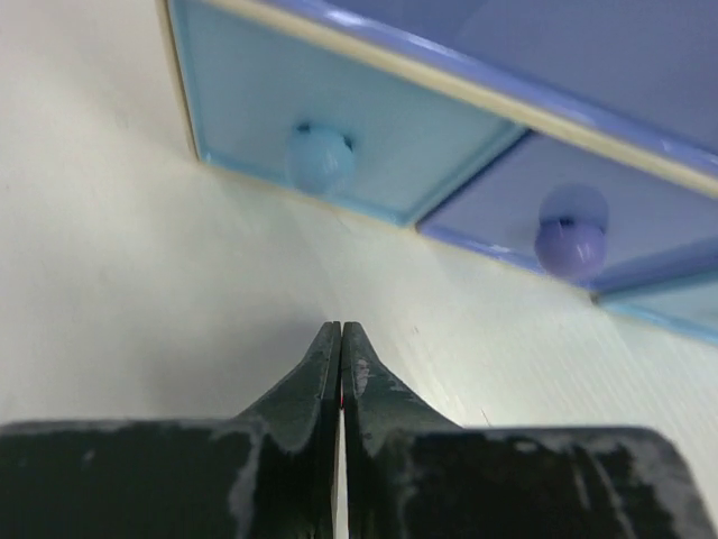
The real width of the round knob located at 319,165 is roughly 1.7 cm.
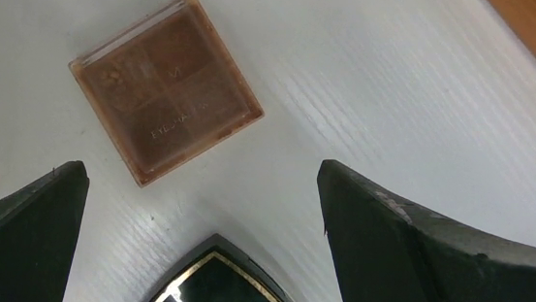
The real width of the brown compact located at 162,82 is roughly 6.6 cm.
